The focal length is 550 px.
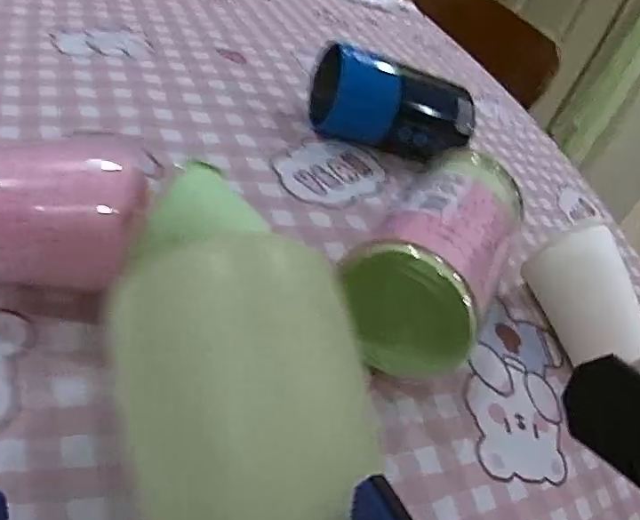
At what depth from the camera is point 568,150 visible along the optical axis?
7.263ft

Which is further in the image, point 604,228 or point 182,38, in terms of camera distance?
point 182,38

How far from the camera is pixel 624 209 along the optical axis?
6.970 ft

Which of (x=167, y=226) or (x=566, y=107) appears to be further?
(x=566, y=107)

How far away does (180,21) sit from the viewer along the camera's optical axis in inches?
18.16

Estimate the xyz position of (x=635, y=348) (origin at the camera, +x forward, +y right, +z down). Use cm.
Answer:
(28.6, 19.2, 4.3)

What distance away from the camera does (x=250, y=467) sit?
0.405 feet

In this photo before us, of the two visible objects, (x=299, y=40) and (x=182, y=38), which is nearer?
(x=182, y=38)

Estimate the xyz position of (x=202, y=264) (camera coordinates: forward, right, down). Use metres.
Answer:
(0.141, -0.031, 0.001)

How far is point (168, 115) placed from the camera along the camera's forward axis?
336mm

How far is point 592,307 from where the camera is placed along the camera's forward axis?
11.92 inches

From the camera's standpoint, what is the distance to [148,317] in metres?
0.138

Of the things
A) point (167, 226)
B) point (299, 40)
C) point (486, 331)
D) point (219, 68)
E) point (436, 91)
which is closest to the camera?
point (167, 226)

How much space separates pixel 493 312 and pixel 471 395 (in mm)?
73

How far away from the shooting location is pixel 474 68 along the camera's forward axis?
70.7 centimetres

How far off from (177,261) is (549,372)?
0.849ft

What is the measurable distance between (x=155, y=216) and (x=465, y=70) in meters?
0.605

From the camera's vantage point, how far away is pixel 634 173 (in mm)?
2050

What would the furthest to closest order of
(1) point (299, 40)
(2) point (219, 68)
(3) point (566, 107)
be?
(3) point (566, 107) → (1) point (299, 40) → (2) point (219, 68)

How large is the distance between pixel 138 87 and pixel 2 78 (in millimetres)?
93

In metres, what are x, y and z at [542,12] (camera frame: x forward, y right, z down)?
(2.086, 1.026, -1.086)

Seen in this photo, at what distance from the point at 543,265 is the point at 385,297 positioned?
15.2 cm
